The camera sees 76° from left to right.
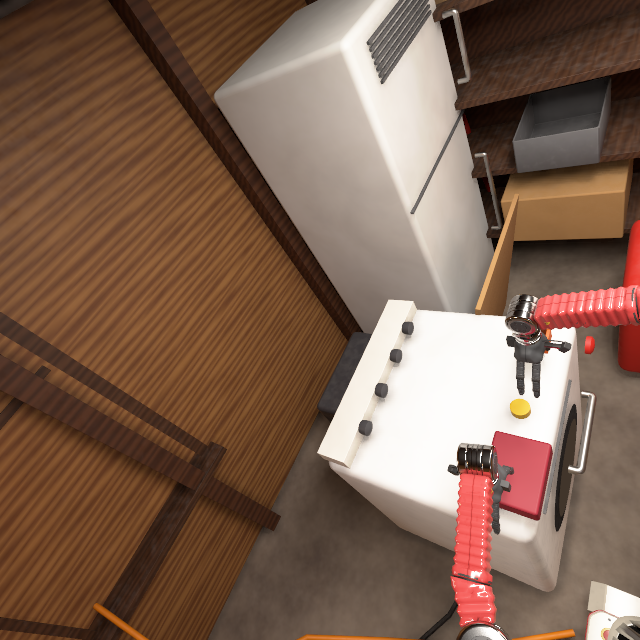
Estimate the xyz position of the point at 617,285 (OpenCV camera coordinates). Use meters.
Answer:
(1.716, -0.199, 2.360)

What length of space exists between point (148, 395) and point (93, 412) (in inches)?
10.90

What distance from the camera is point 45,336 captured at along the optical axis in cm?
145.9

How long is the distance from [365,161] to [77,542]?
1884 mm

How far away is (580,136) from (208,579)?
279.8cm

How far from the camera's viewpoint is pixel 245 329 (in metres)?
2.192

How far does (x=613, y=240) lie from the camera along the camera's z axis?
8.386ft

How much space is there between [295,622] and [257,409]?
106.2 centimetres

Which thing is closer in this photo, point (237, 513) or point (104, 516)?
point (104, 516)

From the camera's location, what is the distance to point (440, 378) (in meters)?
1.538

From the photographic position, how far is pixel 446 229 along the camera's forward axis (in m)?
2.055

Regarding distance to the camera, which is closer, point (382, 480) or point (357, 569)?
point (382, 480)

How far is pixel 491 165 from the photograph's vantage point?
2217 mm

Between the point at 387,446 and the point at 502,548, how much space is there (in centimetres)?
46.9

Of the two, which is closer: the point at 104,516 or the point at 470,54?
the point at 104,516

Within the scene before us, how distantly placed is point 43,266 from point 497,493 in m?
1.572

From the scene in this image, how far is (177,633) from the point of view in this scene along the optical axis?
201.8 cm

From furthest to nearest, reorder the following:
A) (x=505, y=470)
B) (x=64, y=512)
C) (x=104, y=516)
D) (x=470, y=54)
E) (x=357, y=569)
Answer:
(x=470, y=54) → (x=357, y=569) → (x=104, y=516) → (x=64, y=512) → (x=505, y=470)

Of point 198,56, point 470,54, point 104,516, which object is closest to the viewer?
point 104,516

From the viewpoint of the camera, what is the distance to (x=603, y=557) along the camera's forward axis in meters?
1.664

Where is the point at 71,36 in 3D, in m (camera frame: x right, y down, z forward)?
(-0.875, -0.998, 1.441)

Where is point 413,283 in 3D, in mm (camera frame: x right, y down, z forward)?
(486, -190, 2126)

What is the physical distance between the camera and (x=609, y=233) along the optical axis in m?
2.098
